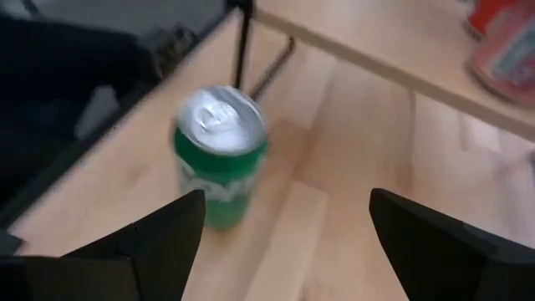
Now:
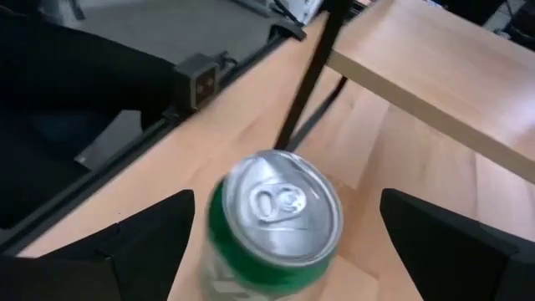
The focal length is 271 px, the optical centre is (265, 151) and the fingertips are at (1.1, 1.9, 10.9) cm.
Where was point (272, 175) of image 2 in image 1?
[211, 99]
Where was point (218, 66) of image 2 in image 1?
[175, 37]
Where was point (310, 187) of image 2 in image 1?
[240, 106]
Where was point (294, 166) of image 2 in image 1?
[228, 94]
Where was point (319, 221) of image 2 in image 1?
[247, 127]
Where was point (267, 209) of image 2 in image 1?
[208, 121]
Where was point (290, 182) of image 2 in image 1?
[224, 103]
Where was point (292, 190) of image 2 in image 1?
[226, 108]
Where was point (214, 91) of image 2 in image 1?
[176, 60]
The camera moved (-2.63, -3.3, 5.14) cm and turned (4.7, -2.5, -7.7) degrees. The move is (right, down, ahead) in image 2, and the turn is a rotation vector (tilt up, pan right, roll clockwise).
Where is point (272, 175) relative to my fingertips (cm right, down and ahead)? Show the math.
Same point in image 1: (211, 99)
Lens distortion: small
Without the rotation = (211, 99) rotated by (-4.7, 2.5, 7.7) degrees = (230, 116)
Parallax in y = 116 - 175 = -59 px
Pixels from centre = 116 - 151 = -35 px
Depth = (focal length * move down - pixels from centre * move ahead) / parallax = (271 * (-3.3) - (-35) * 5.14) / (-59) = (-894.3 - (-179.9)) / (-59) = -714.4 / (-59) = 12.1 cm
Right of the camera = (x - centre x) * depth / focal length = (272 - 265) * 12.1 / 271 = 0.3 cm
Down from the camera = (y - centre y) * depth / focal length = (175 - 151) * 12.1 / 271 = 1.1 cm
Offset = (right, down, depth) - fingertips = (0.3, 1.1, 12.1) - (1.1, 1.9, 10.9) = (-0.8, -0.8, 1.2) cm
Is that point where the fingertips would close? maybe
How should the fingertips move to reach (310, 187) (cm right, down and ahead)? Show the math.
Same point in image 1: (240, 106)
Lens distortion: small
Without the rotation = (240, 106) rotated by (-4.7, 2.5, 7.7) degrees = (257, 127)
Parallax in y = 127 - 187 = -60 px
Pixels from centre = 127 - 151 = -24 px
Depth = (focal length * move down - pixels from centre * move ahead) / parallax = (271 * (-3.3) - (-24) * 5.14) / (-60) = (-894.3 - (-123.36)) / (-60) = -770.94 / (-60) = 12.8 cm
Right of the camera = (x - centre x) * depth / focal length = (310 - 265) * 12.8 / 271 = 2.1 cm
Down from the camera = (y - centre y) * depth / focal length = (187 - 151) * 12.8 / 271 = 1.7 cm
Offset = (right, down, depth) - fingertips = (2.1, 1.7, 12.8) - (1.1, 1.9, 10.9) = (1.0, -0.2, 1.9) cm
Is that point where the fingertips would close? no
